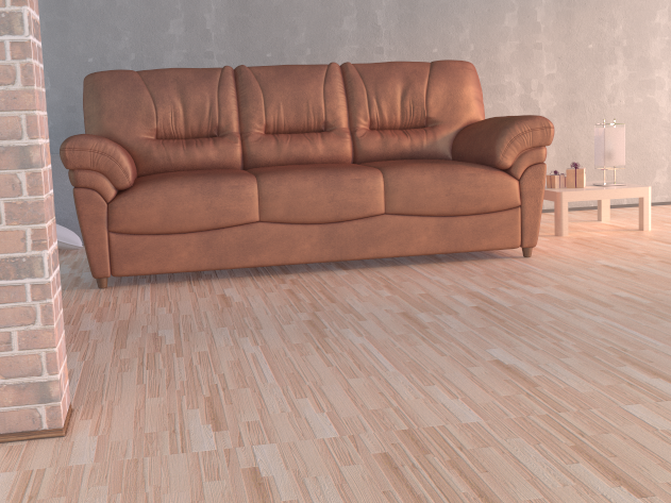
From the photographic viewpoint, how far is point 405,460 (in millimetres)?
1897

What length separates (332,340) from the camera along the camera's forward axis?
2.93 metres

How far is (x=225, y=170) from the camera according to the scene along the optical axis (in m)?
4.40

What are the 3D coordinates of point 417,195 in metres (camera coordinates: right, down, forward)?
(0.36, -0.25, 4.18)

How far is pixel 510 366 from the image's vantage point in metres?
2.55

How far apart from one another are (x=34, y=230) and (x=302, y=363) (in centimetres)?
91

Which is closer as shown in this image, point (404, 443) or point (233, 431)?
point (404, 443)

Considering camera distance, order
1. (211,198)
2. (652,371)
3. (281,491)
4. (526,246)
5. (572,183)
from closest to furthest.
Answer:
(281,491) → (652,371) → (211,198) → (526,246) → (572,183)

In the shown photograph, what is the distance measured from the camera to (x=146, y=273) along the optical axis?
4028 millimetres

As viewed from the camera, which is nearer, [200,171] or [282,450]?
[282,450]

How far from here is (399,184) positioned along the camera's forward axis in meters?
4.17

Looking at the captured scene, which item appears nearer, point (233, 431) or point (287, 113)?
point (233, 431)

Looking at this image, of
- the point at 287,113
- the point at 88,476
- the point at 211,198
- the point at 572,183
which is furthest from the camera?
the point at 572,183

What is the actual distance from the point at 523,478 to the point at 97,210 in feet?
8.60

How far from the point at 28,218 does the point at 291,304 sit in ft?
5.12

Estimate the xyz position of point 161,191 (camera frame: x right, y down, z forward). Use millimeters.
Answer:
(-736, -252, 3984)

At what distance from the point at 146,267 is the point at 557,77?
3279mm

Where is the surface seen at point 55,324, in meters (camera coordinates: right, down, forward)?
(-0.63, 0.16, 2.13)

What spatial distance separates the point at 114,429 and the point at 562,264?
2510 millimetres

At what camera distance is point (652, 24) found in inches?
243

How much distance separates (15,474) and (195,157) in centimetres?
280

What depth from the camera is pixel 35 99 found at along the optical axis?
6.67ft

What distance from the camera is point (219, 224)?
4046mm
